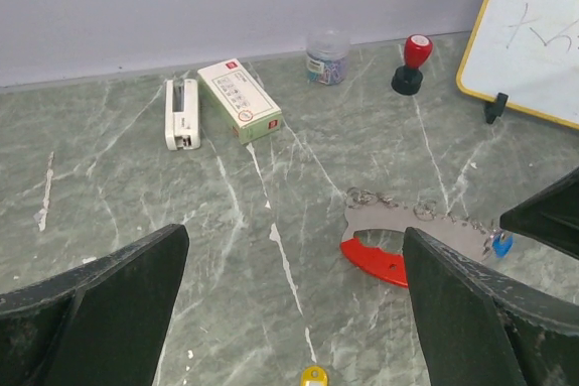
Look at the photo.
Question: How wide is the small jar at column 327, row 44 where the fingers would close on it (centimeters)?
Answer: roughly 5.3 cm

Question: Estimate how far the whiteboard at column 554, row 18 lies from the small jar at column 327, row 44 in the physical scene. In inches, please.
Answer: Best guess: 12.0 in.

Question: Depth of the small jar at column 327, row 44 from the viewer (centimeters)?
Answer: About 52.2 cm from the camera.

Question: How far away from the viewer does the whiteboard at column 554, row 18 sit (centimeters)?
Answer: 52.2 cm from the camera.

